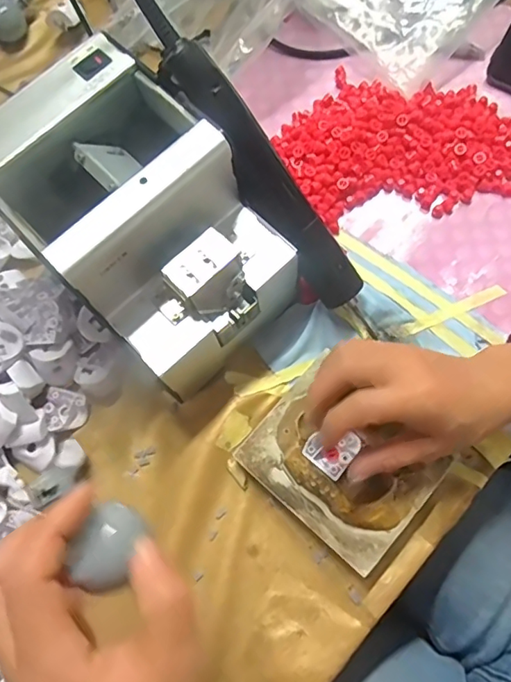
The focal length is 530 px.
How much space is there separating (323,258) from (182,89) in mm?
144

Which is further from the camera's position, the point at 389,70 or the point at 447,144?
the point at 389,70

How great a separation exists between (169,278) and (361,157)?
0.222 metres

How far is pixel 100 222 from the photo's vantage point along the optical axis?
29.7cm

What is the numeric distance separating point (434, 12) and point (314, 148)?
17.3cm

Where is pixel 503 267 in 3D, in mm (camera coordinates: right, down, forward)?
(197, -59, 419)

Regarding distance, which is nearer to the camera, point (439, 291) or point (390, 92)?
point (439, 291)

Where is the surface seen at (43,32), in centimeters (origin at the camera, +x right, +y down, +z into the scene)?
(-23.2, -33.7, 57.5)

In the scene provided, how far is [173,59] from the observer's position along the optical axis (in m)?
0.334

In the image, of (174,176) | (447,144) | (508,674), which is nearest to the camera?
(174,176)

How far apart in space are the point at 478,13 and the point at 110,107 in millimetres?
383

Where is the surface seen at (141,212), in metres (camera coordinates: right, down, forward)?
(-0.065, -0.073, 0.301)

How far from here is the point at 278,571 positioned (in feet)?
1.186

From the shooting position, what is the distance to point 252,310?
1.201 ft

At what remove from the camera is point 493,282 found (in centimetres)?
41.3

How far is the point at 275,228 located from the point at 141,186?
10.0 cm

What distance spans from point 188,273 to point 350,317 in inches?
5.62

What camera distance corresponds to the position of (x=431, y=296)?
0.413 meters

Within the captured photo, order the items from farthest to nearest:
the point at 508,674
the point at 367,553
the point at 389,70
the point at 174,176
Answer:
the point at 389,70, the point at 508,674, the point at 367,553, the point at 174,176

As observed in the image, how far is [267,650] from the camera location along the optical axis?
0.345 meters

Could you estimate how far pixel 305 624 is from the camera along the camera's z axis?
35.0 cm

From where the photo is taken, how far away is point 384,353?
326 mm

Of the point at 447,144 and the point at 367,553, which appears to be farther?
the point at 447,144
